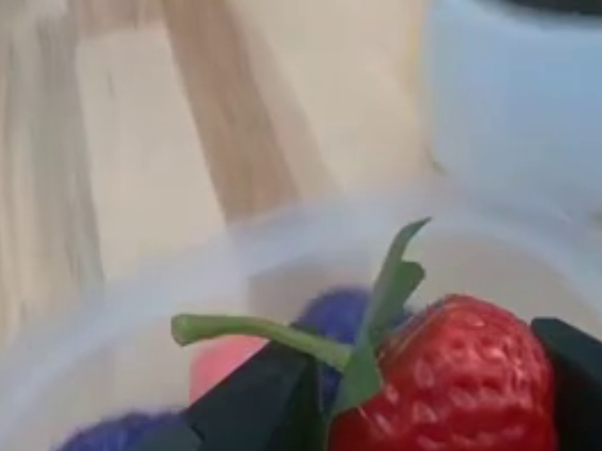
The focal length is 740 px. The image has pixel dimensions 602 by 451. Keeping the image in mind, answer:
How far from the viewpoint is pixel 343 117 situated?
0.300 m

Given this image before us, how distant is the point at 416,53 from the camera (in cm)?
32.8

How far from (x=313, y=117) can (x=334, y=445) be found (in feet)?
0.732

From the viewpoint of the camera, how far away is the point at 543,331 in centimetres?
9.7

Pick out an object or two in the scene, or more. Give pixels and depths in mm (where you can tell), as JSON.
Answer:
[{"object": "green stem", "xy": [261, 331]}, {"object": "red toy strawberry", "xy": [450, 438], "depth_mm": 84}]

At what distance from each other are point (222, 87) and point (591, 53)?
16.5 centimetres

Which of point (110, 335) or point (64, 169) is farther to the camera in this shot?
point (64, 169)

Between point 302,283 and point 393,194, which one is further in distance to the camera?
point 393,194

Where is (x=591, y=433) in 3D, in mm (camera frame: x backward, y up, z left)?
(-80, -23, -32)

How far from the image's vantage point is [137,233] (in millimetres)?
265

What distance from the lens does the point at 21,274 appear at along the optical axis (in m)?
0.257

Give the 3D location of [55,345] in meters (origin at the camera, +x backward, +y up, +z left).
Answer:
(-0.235, -0.037, 0.075)

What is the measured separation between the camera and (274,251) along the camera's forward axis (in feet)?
0.827

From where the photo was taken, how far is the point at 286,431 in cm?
7.5

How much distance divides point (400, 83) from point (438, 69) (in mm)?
65

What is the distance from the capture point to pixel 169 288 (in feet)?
0.809

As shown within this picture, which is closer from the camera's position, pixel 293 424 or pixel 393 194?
pixel 293 424

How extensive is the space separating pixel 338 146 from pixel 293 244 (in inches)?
2.11
